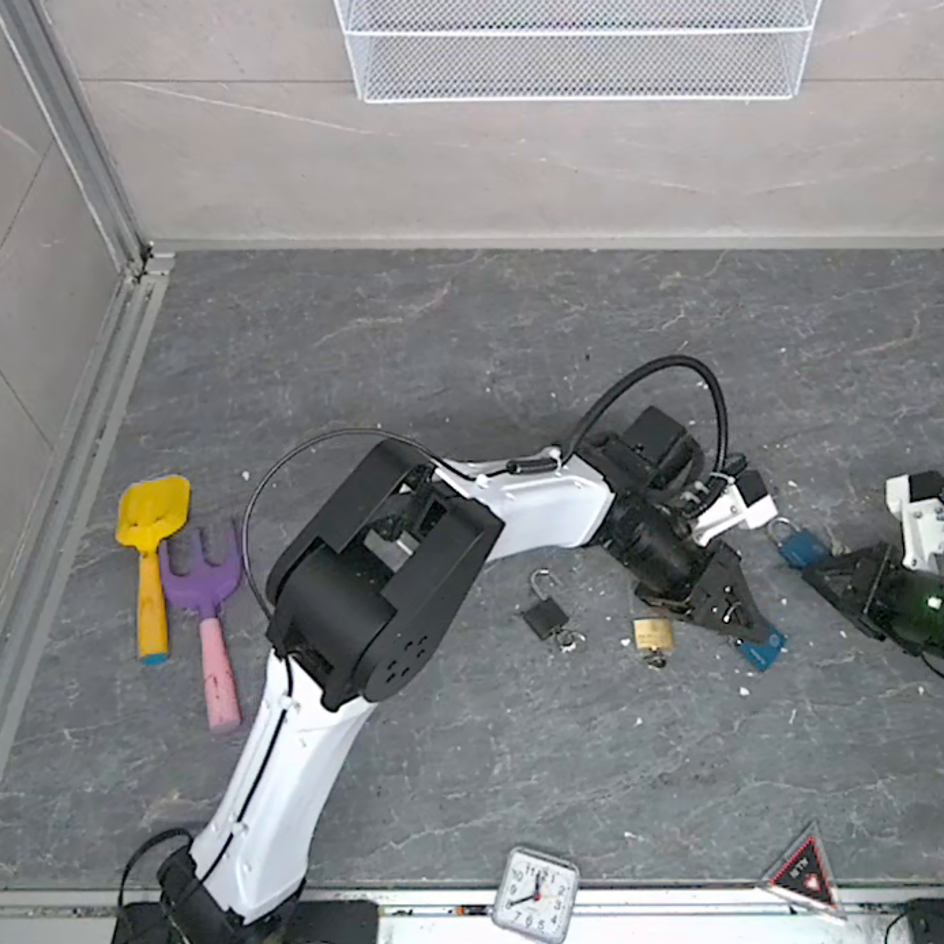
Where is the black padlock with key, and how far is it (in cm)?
(548, 620), 91.7 cm
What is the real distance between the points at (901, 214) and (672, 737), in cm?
70.9
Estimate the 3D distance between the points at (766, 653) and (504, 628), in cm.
23.8
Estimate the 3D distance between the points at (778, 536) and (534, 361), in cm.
33.0
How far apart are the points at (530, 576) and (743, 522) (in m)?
0.21
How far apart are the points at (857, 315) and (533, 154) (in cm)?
42.8
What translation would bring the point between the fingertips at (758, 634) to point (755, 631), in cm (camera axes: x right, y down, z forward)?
-0.5, -0.6, -1.1
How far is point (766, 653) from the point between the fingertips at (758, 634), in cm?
1.7
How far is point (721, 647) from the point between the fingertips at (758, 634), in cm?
4.2
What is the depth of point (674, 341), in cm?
114.5
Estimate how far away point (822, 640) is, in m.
0.91
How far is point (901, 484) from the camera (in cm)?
87.3
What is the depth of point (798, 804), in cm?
82.4
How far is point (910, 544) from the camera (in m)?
0.83
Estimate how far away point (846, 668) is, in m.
0.90
